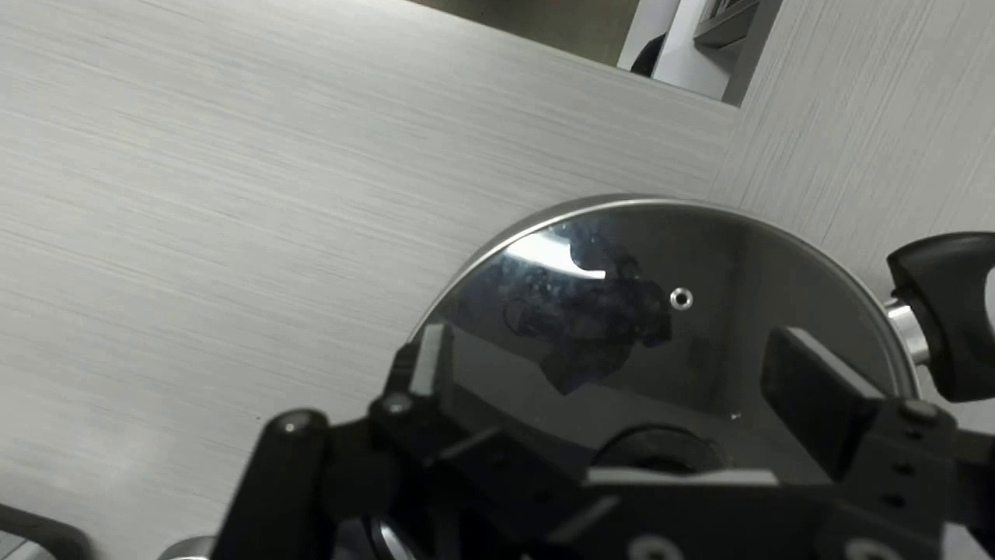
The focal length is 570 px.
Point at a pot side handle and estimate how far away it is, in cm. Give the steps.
Location: (944, 311)
Endpoints: (940, 235), (940, 393)
Span in pixels = 393 - 235 = 158 px
Real span: about 7.3 cm
Distance from the camera = focal length * real span / span in pixels = 570 * 7.3 / 158 = 26.3 cm
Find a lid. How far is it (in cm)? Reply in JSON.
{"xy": [622, 311], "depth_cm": 24.2}
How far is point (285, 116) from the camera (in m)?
0.344
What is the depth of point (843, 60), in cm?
32.6
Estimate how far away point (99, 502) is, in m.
0.418
